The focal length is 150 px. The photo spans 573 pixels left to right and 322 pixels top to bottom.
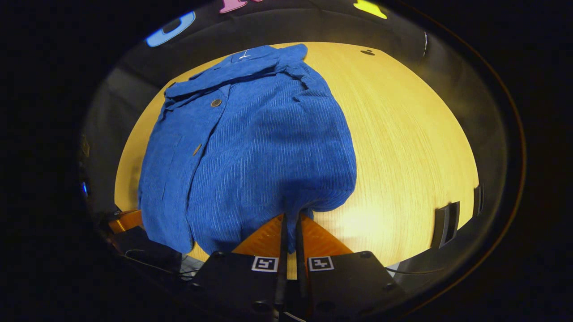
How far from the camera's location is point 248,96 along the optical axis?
8.35 inches

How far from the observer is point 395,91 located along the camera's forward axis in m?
0.187

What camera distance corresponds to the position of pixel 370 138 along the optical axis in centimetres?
15.9

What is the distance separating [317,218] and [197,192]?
0.459 feet

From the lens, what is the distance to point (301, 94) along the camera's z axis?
0.589 feet

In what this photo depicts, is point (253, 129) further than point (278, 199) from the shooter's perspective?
Yes

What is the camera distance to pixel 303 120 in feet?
0.513

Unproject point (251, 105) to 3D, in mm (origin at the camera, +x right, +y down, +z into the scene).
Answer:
(-54, -99, 192)

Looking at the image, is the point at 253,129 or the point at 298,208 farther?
the point at 253,129

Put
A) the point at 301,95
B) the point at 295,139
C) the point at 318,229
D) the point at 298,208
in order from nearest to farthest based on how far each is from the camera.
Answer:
1. the point at 318,229
2. the point at 298,208
3. the point at 295,139
4. the point at 301,95

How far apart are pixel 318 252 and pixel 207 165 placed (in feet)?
0.502

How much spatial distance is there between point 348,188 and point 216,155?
153mm

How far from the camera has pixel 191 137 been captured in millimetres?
190

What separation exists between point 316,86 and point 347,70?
146 mm

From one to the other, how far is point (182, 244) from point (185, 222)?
53mm

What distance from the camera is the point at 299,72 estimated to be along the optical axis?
204 millimetres

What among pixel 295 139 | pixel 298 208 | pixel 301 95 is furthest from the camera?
pixel 301 95

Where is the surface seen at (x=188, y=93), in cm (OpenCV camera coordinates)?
(-22.5, -18.2, 22.7)

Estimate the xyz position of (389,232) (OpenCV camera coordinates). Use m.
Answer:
(0.113, 0.086, 0.113)

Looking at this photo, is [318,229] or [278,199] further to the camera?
[278,199]

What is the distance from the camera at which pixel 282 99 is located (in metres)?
0.190

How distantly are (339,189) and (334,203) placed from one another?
0.016 meters

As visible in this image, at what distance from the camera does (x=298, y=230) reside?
105 mm
